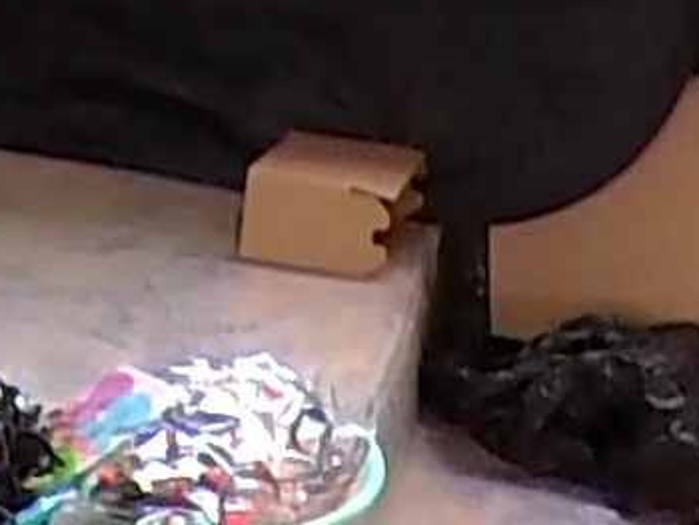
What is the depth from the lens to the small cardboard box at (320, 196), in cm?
179.2
